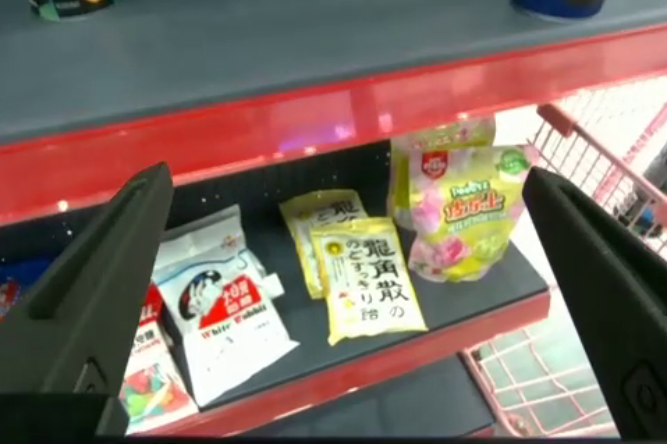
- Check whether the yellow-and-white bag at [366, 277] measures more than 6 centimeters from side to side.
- Yes
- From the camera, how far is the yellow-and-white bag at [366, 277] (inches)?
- About 25.2 inches
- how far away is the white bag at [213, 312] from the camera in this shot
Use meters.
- About 0.582 meters
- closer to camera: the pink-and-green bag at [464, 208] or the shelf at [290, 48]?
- The shelf
